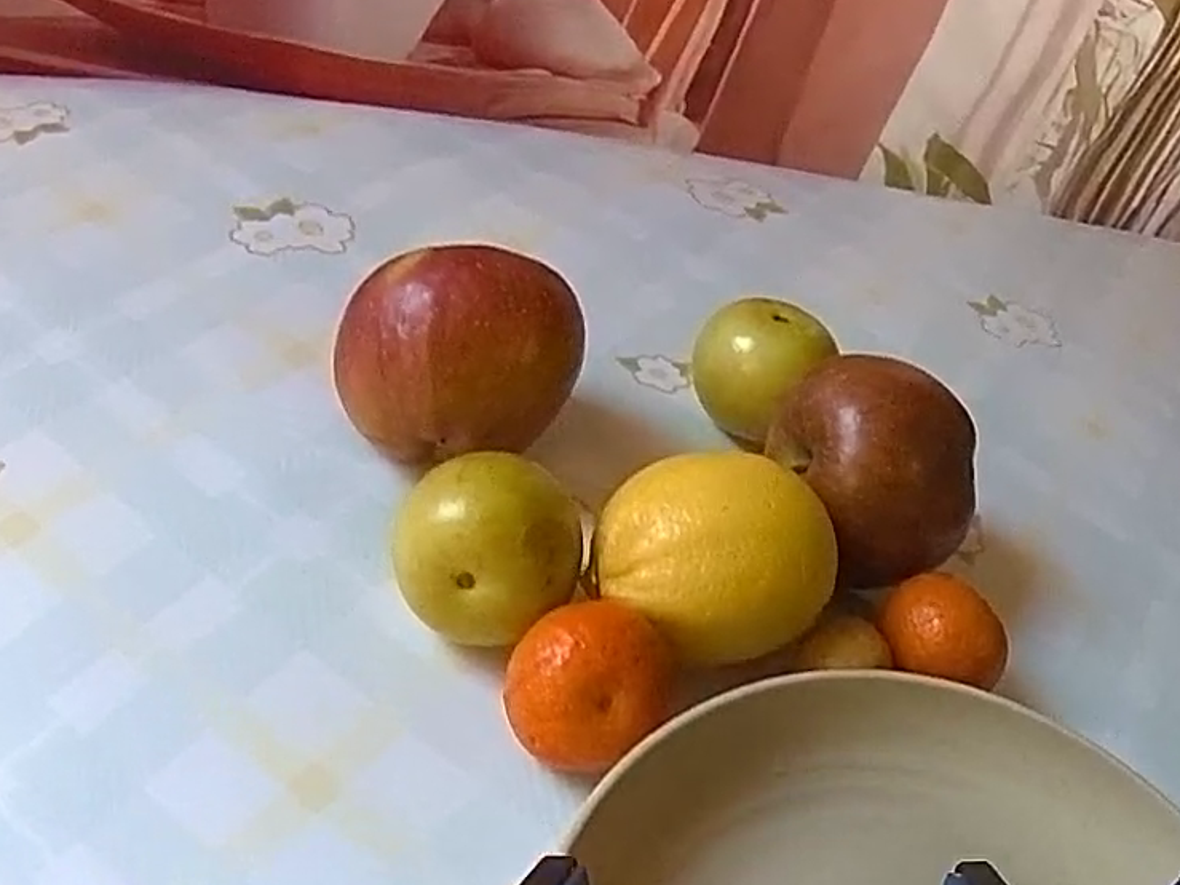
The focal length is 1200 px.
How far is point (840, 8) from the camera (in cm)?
59.2
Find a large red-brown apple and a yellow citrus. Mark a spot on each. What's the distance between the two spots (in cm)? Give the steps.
Large red-brown apple: at (459, 341), depth ≈ 29.6 cm
Yellow citrus: at (716, 542), depth ≈ 28.3 cm
Offset across the image ≈ 8.5 cm
Depth offset = 29.6 - 28.3 = 1.3 cm
Straight-line distance = √(offset across the image² + depth offset²) = √(8.5² + 1.3²) = 8.6 cm
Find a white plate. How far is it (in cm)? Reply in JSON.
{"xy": [768, 852], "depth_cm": 27.6}
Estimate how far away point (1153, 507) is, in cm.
45.6
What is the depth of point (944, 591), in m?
0.32
